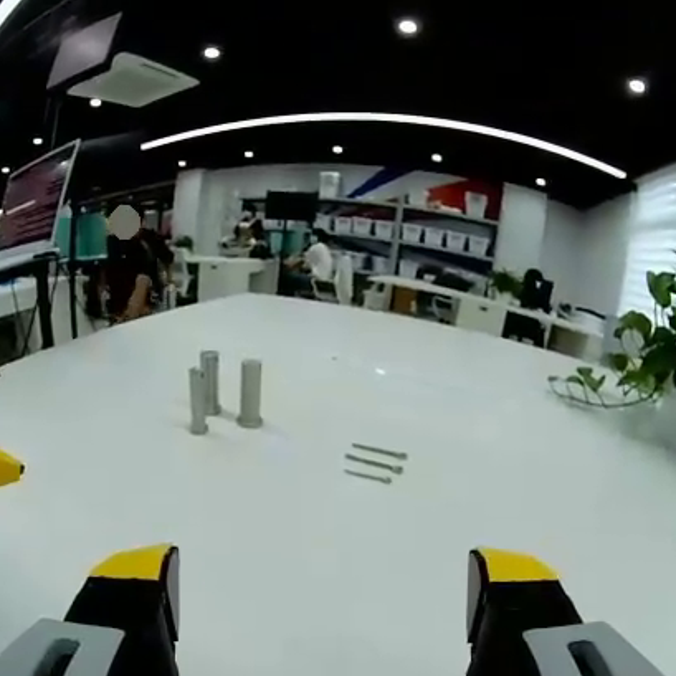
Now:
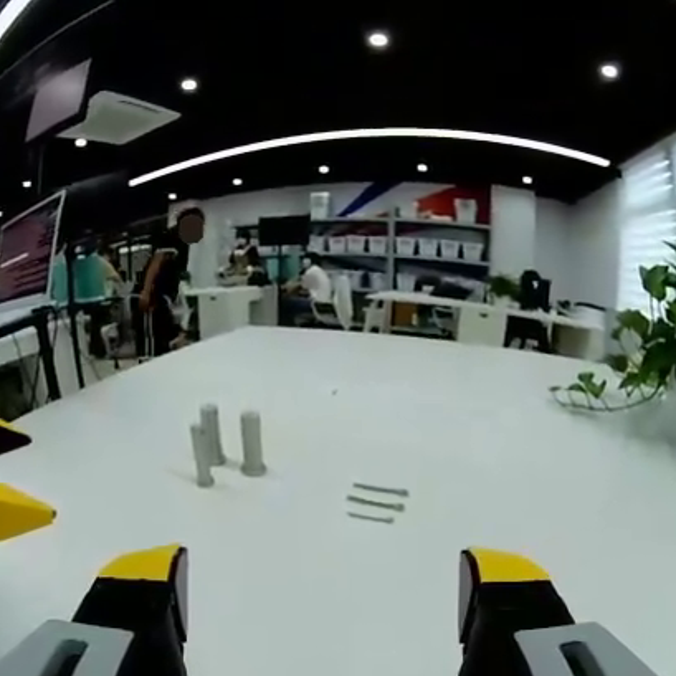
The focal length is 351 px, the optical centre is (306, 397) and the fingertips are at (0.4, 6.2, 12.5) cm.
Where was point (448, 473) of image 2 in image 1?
[447, 444]
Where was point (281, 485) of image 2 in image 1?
[278, 439]
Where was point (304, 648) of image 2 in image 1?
[298, 607]
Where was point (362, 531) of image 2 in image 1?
[359, 492]
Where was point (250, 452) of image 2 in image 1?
[248, 403]
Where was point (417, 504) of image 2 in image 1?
[414, 469]
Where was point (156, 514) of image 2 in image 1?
[145, 467]
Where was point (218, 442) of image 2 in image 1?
[215, 392]
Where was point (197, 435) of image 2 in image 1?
[196, 378]
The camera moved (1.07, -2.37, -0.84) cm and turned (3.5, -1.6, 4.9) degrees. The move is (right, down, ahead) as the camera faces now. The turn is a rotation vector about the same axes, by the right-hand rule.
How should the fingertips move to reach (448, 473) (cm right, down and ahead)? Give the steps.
Same point in image 1: (447, 444)
Lens distortion: too large to triangulate
Depth by eye ≈ 34.3 cm
Right of the camera ≈ 15.0 cm
Down from the camera ≈ 8.0 cm
Offset = (right, down, depth) − fingertips = (15.0, 8.0, 34.3) − (0.4, 6.2, 12.5) = (14.6, 1.8, 21.8) cm
Between the fingers? no
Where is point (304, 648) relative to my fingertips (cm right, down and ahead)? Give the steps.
Same point in image 1: (298, 607)
Lens distortion: significant, but it mostly cancels in the depth
Without the rotation = (298, 607) rotated by (-3.5, 1.6, -4.9) degrees = (327, 637)
Shift in x = 327 − 304 = 23 px
Pixels from centre = 327 − 306 = 21 px
Depth = (focal length × move right − pixels from centre × move ahead) / shift = (351 × 1.07 − 21 × (-0.84)) / 23 = (375.57 − (-17.64)) / 23 = 393.21 / 23 = 17.1 cm
Right of the camera ≈ -0.1 cm
Down from the camera ≈ 15.1 cm
Offset = (right, down, depth) − fingertips = (-0.1, 15.1, 17.1) − (0.4, 6.2, 12.5) = (-0.5, 8.9, 4.6) cm
Between the fingers? no
